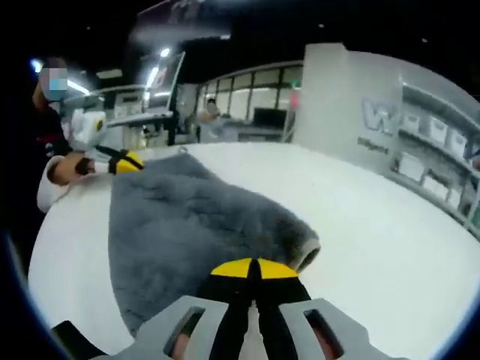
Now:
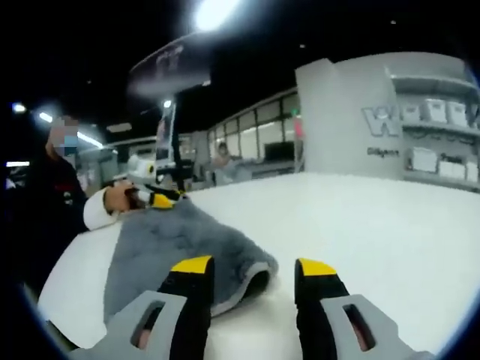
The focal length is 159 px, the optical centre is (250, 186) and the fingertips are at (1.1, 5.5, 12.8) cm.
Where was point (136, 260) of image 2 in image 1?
[144, 231]
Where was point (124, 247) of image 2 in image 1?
[121, 210]
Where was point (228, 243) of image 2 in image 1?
[267, 214]
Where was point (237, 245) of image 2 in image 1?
[280, 216]
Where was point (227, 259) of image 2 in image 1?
[269, 233]
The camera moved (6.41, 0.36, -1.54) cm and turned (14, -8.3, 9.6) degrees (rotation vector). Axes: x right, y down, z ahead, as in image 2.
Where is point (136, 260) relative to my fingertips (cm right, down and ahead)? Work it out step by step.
Same point in image 1: (144, 231)
Lens distortion: too large to triangulate
Depth by eye: about 13.9 cm
Right of the camera: about -13.6 cm
Down from the camera: about 8.8 cm
From the fingertips = (right, down, depth) - fingertips = (-13.6, 8.8, 13.9) - (1.1, 5.5, 12.8) = (-14.7, 3.3, 1.1) cm
Is that point where the fingertips would close? no
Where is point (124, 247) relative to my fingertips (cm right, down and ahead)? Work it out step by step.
Same point in image 1: (121, 210)
Lens distortion: too large to triangulate
Depth by eye: about 16.4 cm
Right of the camera: about -18.4 cm
Down from the camera: about 8.9 cm
From the fingertips = (right, down, depth) - fingertips = (-18.4, 8.9, 16.4) - (1.1, 5.5, 12.8) = (-19.5, 3.4, 3.6) cm
Is that point where the fingertips would close? no
